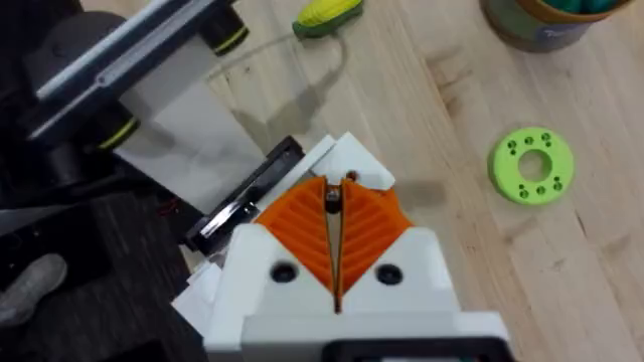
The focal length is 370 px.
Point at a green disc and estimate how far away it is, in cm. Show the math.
Position in the image: (533, 139)
Opposite edges: (488, 166), (574, 166)
Apparent span = 574 - 488 = 86 px
Real span ≈ 9.2 cm
Depth = focal length × real span / apparent span = 370 × 9.2 / 86 = 39.6 cm
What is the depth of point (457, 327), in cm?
9.4
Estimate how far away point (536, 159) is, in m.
0.428
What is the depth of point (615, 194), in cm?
42.6
